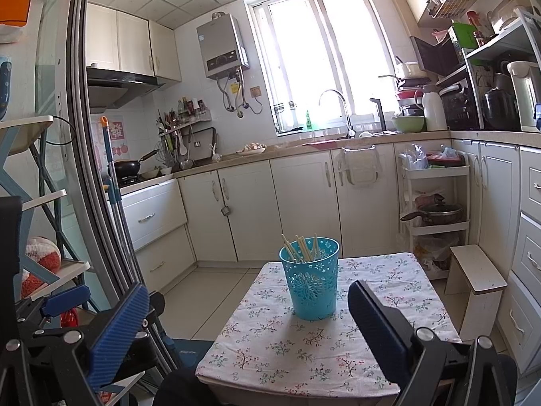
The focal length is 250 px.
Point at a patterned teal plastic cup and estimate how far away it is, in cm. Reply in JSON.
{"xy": [312, 283], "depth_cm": 47.1}
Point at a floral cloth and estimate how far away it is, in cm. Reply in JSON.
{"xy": [265, 349], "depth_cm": 44.5}
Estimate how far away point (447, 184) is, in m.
1.01
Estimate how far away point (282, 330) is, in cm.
49.7
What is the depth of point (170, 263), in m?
1.64
